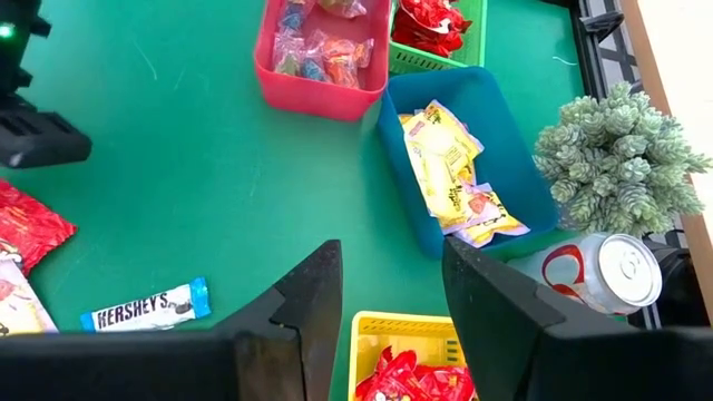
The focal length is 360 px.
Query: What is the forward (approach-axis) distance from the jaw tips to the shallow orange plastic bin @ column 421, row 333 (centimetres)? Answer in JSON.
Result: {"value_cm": 16.7}
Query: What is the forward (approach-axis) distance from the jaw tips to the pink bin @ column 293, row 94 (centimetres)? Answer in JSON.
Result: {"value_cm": 27.6}
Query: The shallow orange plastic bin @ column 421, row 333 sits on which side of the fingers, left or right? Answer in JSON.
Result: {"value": "right"}
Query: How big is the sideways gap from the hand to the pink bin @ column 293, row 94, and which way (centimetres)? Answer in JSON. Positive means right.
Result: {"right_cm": -7.3}
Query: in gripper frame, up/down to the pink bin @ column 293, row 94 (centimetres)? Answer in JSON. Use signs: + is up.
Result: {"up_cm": 2.9}
